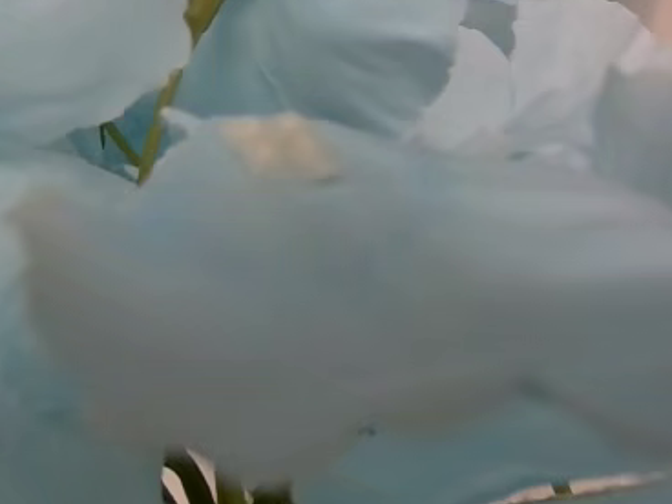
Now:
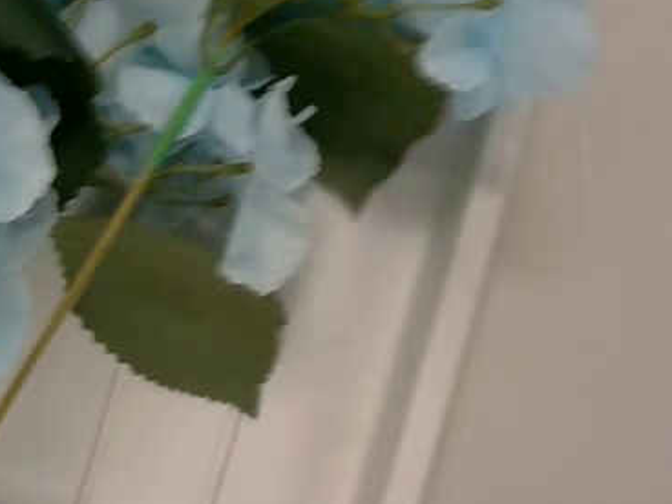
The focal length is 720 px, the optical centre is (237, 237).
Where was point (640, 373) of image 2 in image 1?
out of view
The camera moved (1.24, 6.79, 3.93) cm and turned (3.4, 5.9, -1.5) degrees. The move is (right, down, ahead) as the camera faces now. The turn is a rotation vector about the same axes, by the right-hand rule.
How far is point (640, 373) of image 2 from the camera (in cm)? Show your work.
Same point in image 1: out of view, so can't triangulate
Estimated depth ≈ 28.4 cm
